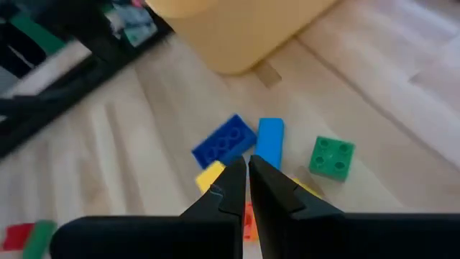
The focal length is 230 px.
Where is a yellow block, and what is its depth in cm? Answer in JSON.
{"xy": [205, 179], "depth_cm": 22.8}
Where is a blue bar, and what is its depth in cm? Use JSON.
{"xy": [269, 146], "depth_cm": 23.5}
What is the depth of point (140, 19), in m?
0.39
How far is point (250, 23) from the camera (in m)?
0.23
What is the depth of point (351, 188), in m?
0.21
